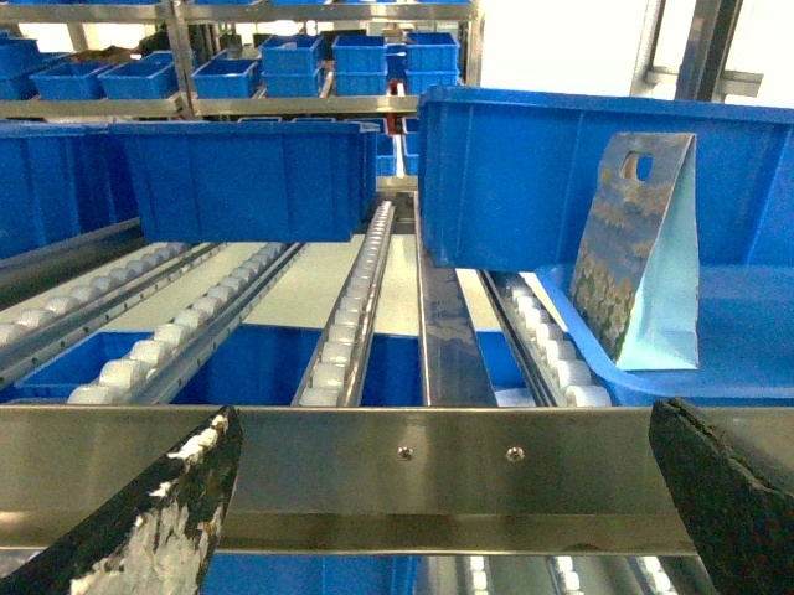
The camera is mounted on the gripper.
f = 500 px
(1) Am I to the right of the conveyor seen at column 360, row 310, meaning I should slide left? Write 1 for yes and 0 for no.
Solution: 1
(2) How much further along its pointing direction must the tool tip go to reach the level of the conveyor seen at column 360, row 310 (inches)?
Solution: 12.9 inches more.
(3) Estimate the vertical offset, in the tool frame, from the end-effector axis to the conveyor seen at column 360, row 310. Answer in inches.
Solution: Go 6.8 inches down.
